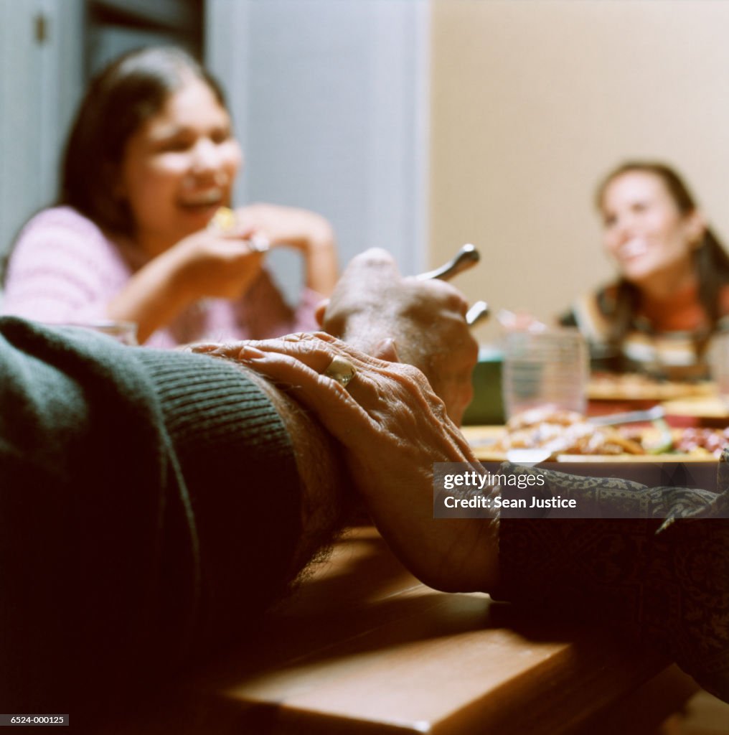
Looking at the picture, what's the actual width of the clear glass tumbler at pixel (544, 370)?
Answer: Best guess: 0.08 metres.
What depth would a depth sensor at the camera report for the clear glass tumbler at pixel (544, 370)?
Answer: 1.26 metres.
